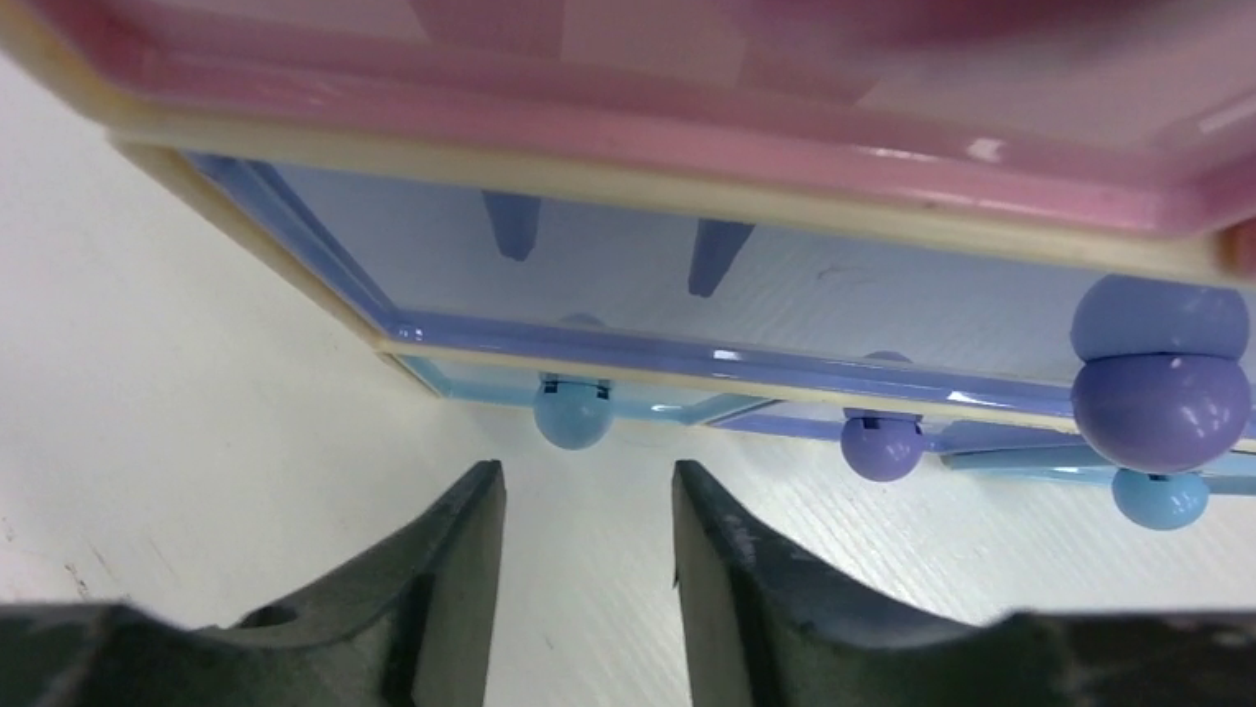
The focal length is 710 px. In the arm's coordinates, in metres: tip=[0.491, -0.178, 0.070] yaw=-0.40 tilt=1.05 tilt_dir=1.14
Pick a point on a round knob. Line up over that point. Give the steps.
Round knob: at (1163, 502)
Where the gripper would land: (580, 480)
Offset right in the image ≈ 0.139 m
Offset up in the image ≈ -0.008 m
Image right, in the arm's axes = (cos(yaw), sin(yaw)) = (cos(-0.40), sin(-0.40)) = (0.921, -0.389)
Image up, in the arm's axes = (-sin(yaw), cos(yaw)) = (0.389, 0.921)
Move = offset right * image right + offset up * image up = 0.139 * (0.921, -0.389) + (-0.008) * (0.389, 0.921) = (0.125, -0.061) m
New position = tip + move = (0.491, -0.178) + (0.125, -0.061) = (0.616, -0.239) m
Distance to move = sqrt(0.125^2 + (-0.061)^2) = 0.139 m
Already lined up (within 0.02 m)? 0.139 >= 0.02, so no
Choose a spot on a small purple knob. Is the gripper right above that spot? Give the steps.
Small purple knob: at (883, 441)
Where the gripper would land: (580, 480)
Offset right in the image ≈ 0.068 m
Offset up in the image ≈ 0.006 m
Image right, in the arm's axes = (cos(yaw), sin(yaw)) = (cos(-0.40), sin(-0.40)) = (0.921, -0.389)
Image up, in the arm's axes = (-sin(yaw), cos(yaw)) = (0.389, 0.921)
Move = offset right * image right + offset up * image up = 0.068 * (0.921, -0.389) + 0.006 * (0.389, 0.921) = (0.065, -0.021) m
New position = tip + move = (0.491, -0.178) + (0.065, -0.021) = (0.556, -0.199) m
Distance to move = sqrt(0.065^2 + (-0.021)^2) = 0.068 m
Lined up (within 0.02 m)? 0.068 >= 0.02, so no
